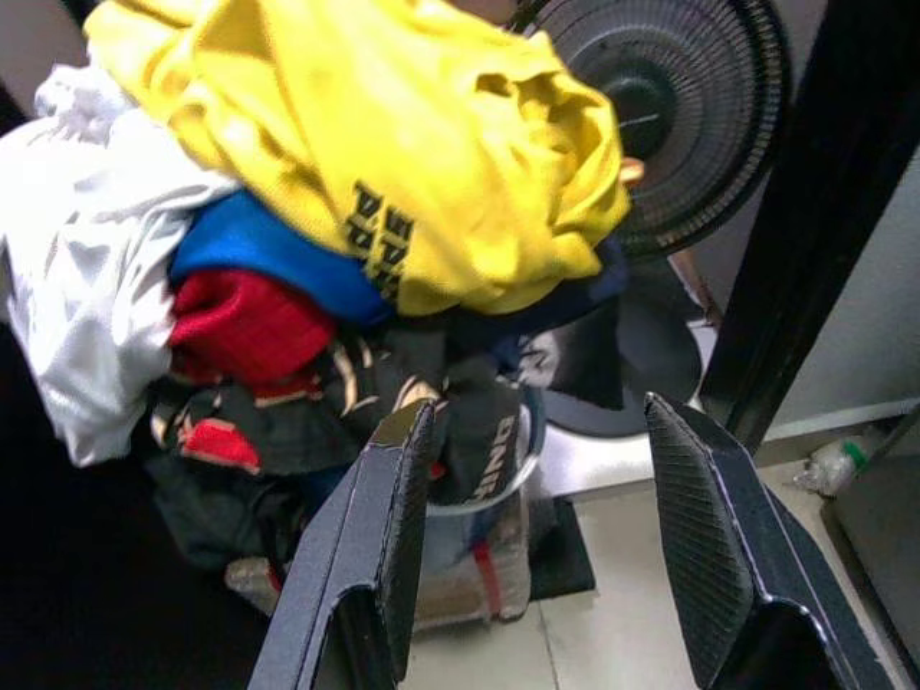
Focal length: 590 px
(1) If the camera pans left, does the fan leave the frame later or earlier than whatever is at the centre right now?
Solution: Earlier.
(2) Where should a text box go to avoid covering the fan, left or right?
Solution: Left.
